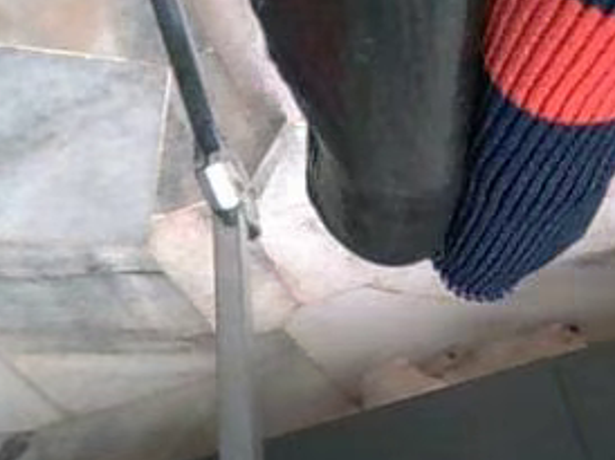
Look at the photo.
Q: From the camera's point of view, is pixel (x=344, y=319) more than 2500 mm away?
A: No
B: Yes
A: A: No
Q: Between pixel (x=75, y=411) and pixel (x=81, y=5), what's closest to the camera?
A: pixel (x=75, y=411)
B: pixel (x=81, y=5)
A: B: pixel (x=81, y=5)
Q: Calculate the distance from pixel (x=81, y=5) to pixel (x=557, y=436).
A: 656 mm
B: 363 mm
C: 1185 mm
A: A: 656 mm
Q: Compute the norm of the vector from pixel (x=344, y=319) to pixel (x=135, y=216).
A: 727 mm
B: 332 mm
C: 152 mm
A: B: 332 mm
